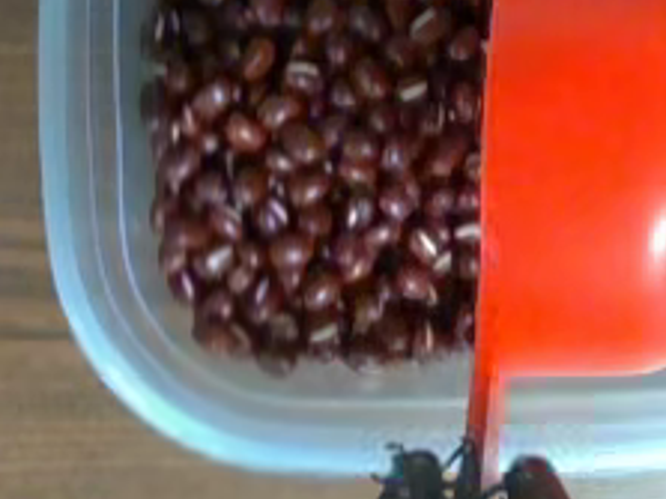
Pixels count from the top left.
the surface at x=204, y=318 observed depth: 18 centimeters
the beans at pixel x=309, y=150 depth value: 17 centimeters
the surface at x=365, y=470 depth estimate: 16 centimeters
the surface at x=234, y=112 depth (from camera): 18 centimeters
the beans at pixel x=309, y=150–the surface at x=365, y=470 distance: 5 centimeters
